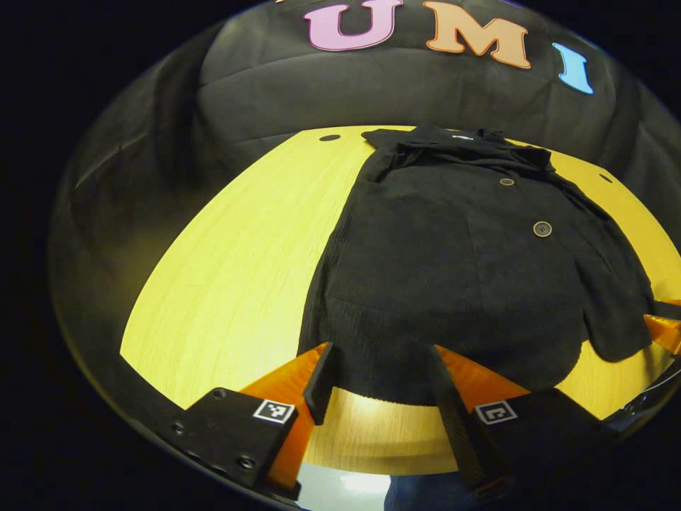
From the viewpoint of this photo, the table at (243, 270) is 0.210 meters away.
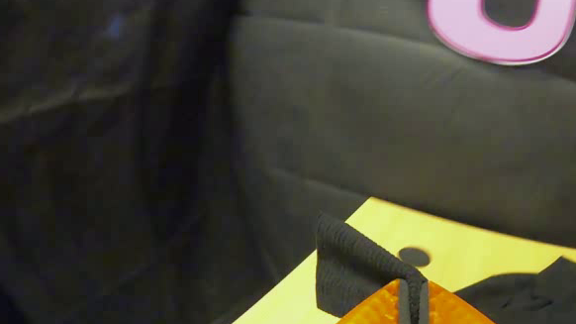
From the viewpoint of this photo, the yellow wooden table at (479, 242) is 0.435 meters away.
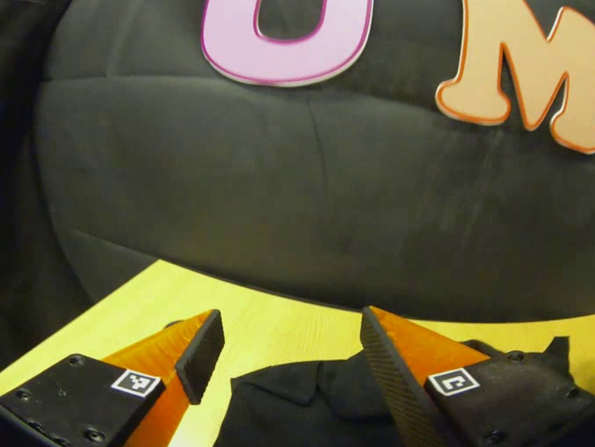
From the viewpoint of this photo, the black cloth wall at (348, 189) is 0.359 meters away.
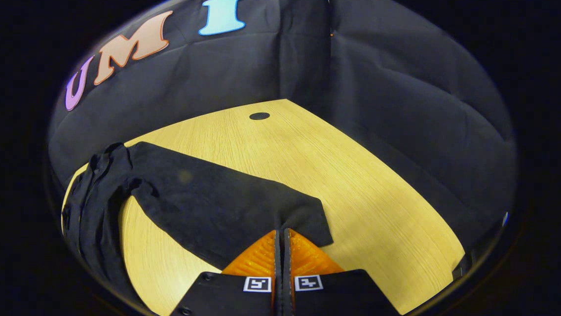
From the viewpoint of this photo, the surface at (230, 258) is 0.119 meters away.
